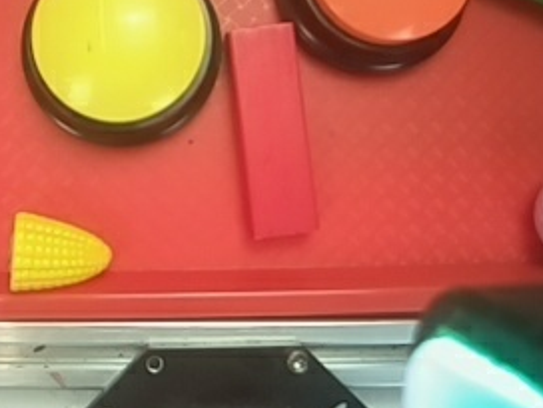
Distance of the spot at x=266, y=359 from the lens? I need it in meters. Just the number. 0.277
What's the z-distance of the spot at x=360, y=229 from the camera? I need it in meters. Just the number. 0.298
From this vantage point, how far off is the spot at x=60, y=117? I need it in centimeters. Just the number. 26.2
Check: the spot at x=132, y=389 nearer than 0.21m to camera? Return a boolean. false
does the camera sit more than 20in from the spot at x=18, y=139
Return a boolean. false
